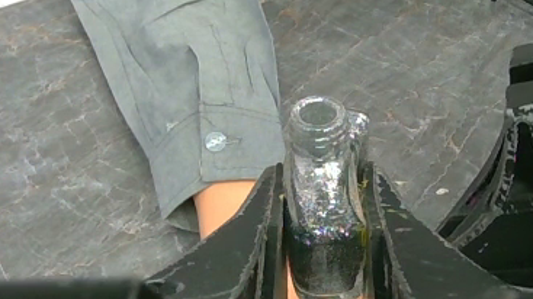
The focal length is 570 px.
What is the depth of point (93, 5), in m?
0.45
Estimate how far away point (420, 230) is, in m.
0.10
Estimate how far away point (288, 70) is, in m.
0.44
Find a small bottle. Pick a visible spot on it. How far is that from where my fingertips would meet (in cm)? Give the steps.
Where the fingertips would meet: at (330, 180), depth ~ 14.9 cm
Small bottle: at (326, 135), depth ~ 11.8 cm
Forward = object depth - fingertip depth = 11.8 - 14.9 = -3.1 cm
Right of the fingertips ~ 0.0 cm
Down from the fingertips ~ -1.3 cm
Distance = sqrt(forward**2 + right**2 + down**2) = sqrt((-3.1)**2 + 0.0**2 + (-1.3)**2) = 3.4 cm
